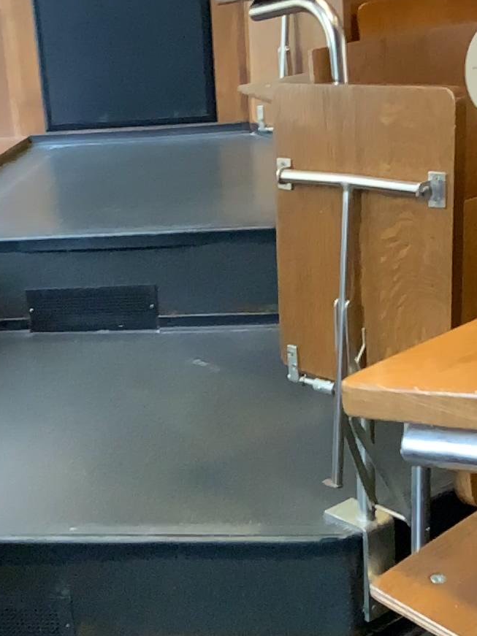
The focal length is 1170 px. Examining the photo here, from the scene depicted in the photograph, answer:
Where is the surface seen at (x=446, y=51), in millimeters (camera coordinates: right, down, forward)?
(303, -390, 1754)

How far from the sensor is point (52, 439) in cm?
209

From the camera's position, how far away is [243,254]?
2.64 meters

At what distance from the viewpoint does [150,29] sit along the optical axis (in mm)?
3750

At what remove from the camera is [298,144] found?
158 centimetres

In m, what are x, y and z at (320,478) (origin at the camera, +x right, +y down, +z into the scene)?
(0.13, 0.25, 1.84)

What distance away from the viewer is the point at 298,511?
1.78 m

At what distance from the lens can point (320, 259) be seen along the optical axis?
1622 mm

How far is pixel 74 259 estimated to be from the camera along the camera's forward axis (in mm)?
2665

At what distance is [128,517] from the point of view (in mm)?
1787

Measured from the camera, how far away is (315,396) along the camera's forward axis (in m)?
2.02
